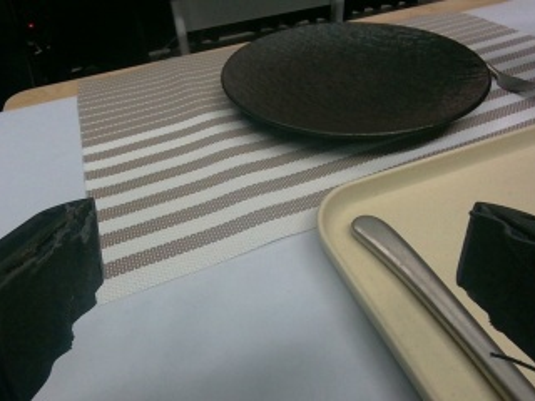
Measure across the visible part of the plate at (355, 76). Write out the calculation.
Actual span ≈ 20.1 cm
Edges: (221, 80), (490, 80)
Apparent span = 490 - 221 = 269 px
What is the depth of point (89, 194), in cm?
23.9
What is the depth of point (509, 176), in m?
0.215
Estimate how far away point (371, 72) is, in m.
0.316
